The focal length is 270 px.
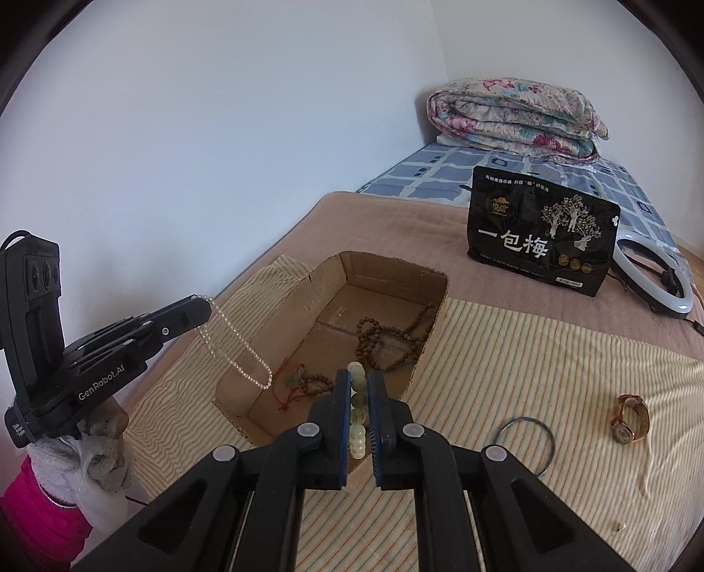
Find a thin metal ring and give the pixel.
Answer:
[526,445]

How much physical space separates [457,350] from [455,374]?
0.033 meters

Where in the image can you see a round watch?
(632,417)

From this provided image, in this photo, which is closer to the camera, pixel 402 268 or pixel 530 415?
pixel 530 415

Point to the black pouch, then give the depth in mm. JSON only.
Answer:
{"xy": [543, 232], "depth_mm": 310}

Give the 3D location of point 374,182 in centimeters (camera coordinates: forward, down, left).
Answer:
(76.1, -37.6, -6.2)

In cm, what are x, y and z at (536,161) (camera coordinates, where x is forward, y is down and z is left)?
(73.1, -54.1, -67.9)

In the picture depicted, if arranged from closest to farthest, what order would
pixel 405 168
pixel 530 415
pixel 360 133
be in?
pixel 530 415
pixel 360 133
pixel 405 168

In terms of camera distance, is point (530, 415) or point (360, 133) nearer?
point (530, 415)

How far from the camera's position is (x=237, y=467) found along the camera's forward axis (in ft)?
0.205

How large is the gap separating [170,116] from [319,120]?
369mm

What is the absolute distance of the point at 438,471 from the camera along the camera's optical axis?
6.1cm

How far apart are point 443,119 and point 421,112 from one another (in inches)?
4.78

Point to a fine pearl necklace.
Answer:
(237, 347)

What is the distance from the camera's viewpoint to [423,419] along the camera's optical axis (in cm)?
25.5

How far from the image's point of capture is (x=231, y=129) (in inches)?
15.46

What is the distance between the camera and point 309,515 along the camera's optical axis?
20.6 cm

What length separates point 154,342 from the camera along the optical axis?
0.122 meters

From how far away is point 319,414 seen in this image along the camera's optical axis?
0.296 feet

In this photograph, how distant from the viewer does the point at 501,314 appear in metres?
0.319

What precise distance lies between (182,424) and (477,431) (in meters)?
0.374
